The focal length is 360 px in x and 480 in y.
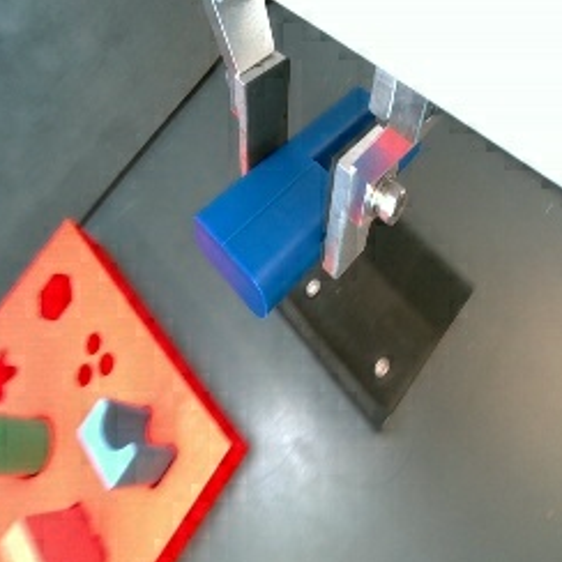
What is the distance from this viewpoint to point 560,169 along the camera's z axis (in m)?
0.062

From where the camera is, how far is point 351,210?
11.5 centimetres

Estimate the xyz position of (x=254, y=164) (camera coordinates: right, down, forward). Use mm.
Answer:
(-11, -37, 154)

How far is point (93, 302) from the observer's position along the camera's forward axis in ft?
1.010

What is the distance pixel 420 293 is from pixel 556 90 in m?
0.243

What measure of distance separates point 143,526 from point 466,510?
232 millimetres

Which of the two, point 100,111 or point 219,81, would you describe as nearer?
point 100,111

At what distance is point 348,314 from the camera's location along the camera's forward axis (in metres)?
0.306

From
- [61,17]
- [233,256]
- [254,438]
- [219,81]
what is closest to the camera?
[233,256]

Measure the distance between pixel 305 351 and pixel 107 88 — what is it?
0.288 meters

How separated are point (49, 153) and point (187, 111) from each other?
0.479 feet

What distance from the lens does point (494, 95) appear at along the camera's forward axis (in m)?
0.065

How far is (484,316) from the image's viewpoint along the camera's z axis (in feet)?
0.958

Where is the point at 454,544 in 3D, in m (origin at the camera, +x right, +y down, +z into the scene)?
(0.124, 0.142, 0.256)

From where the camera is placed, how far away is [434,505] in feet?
0.869

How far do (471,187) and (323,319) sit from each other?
0.159 metres

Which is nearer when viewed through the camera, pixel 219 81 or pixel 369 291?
pixel 369 291

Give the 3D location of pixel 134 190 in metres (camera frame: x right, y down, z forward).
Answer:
(-0.161, -0.075, 0.393)

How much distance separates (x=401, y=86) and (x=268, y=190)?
60 millimetres

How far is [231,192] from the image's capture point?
0.143m

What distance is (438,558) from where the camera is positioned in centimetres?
25.6

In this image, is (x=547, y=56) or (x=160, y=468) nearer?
(x=547, y=56)

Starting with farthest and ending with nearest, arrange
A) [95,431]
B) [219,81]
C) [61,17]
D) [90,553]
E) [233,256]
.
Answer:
1. [219,81]
2. [61,17]
3. [90,553]
4. [95,431]
5. [233,256]
